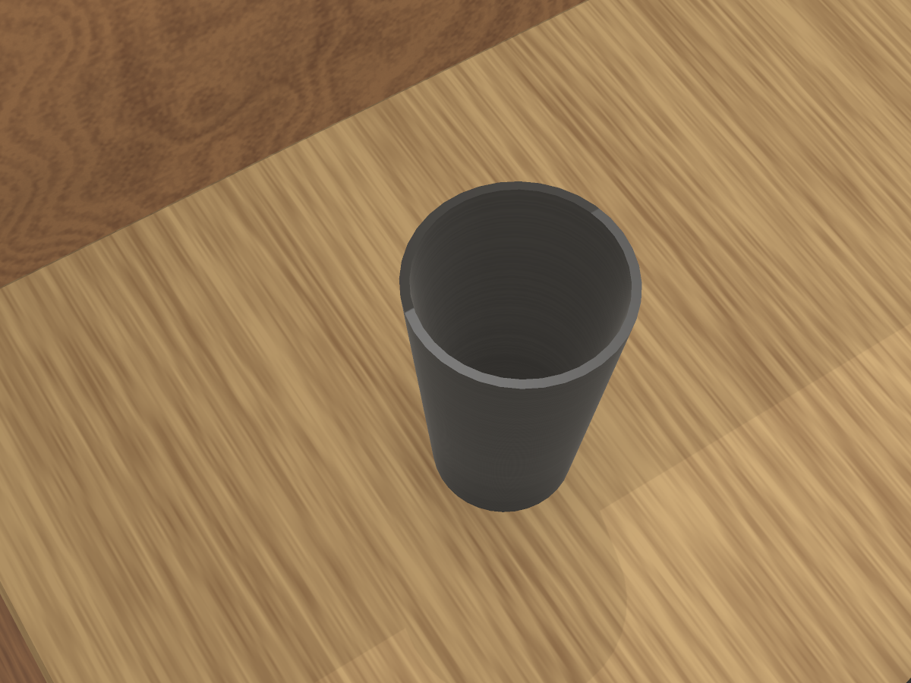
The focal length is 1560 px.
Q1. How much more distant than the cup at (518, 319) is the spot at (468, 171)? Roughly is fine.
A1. 86 millimeters.

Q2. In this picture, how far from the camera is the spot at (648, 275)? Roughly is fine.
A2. 593 millimeters.

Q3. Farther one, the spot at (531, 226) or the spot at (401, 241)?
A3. The spot at (401, 241).

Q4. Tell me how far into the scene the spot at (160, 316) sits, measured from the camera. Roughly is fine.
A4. 580 millimeters.

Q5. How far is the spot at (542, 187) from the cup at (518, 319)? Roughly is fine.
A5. 67 millimeters.

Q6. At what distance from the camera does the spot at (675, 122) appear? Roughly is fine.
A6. 628 millimeters.

